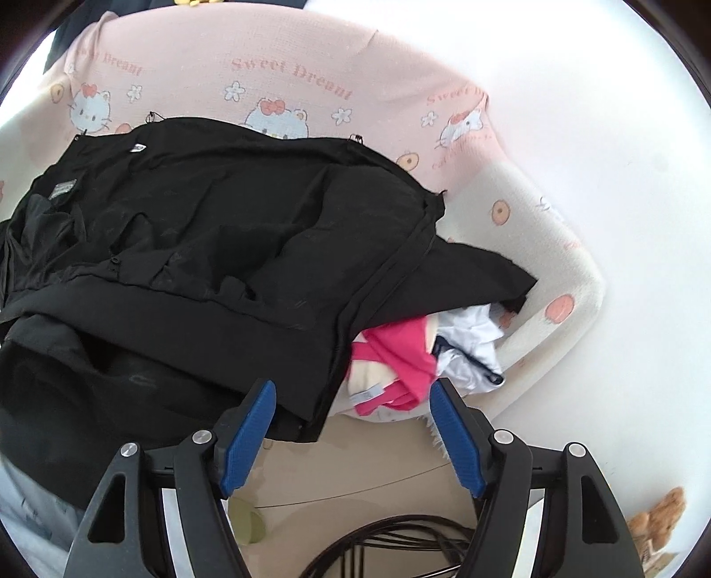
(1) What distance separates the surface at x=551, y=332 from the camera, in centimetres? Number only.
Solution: 38.9
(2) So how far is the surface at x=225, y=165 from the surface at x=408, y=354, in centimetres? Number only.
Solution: 48.6
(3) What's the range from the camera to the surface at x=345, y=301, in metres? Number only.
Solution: 0.313
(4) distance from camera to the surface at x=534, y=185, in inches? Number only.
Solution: 17.1
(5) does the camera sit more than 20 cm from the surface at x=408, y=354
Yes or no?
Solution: Yes.
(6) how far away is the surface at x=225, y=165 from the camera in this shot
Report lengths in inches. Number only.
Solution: 17.8
